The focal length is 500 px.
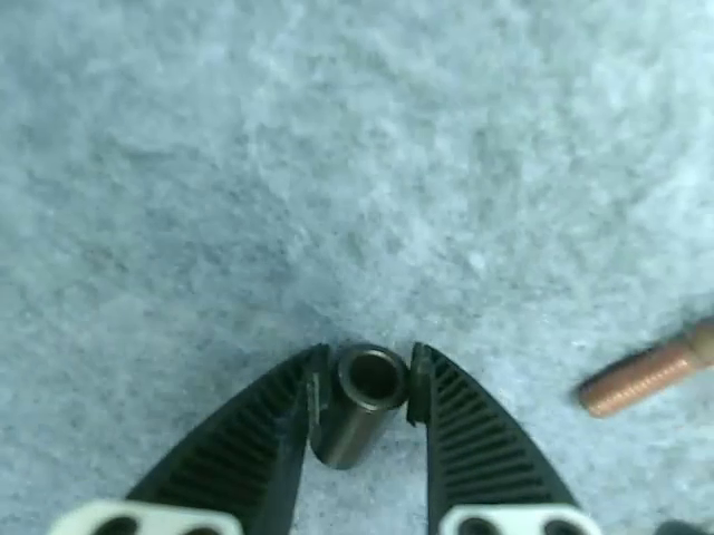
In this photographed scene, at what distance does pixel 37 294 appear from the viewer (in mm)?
125

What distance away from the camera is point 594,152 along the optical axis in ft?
0.316

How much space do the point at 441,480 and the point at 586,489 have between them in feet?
0.296

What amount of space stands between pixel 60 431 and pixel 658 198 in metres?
0.173

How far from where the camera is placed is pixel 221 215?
0.109m

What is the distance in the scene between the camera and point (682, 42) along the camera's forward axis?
3.36 inches

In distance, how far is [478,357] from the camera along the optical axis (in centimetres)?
12.6

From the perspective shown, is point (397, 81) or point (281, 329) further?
point (281, 329)

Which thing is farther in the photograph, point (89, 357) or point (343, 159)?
point (89, 357)

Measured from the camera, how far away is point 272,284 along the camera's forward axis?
0.388 ft

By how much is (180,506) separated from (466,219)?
0.073 metres

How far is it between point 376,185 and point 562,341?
0.060 metres

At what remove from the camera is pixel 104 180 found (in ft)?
0.349

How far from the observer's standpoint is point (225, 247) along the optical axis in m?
0.114

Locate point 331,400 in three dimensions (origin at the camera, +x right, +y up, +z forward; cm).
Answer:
(-0.9, -3.1, 11.8)

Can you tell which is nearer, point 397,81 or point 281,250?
point 397,81

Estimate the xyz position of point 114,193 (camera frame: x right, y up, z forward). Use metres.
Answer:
(-0.054, 0.016, 0.108)

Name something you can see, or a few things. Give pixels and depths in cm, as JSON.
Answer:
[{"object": "dark hollow sleeve", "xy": [359, 407], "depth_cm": 11.2}, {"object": "copper-coloured bolt", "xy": [647, 379], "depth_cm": 11.7}]
